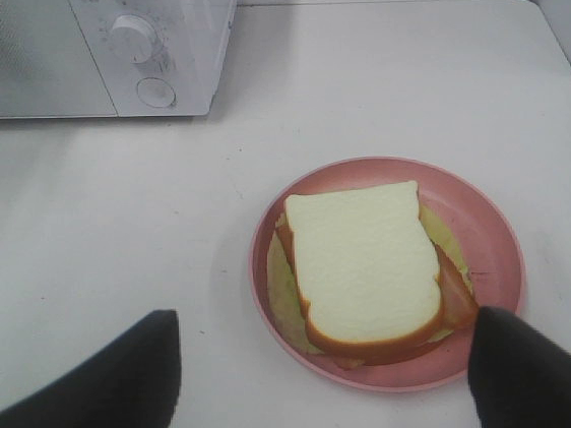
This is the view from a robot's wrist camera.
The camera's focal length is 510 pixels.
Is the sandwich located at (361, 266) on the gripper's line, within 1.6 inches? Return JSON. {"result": false}
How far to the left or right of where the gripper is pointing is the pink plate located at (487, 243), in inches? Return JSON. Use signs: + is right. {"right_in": 5.3}
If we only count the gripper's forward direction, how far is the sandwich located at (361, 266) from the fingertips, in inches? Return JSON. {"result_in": 8.3}
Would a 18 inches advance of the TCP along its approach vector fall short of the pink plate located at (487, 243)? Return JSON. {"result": false}
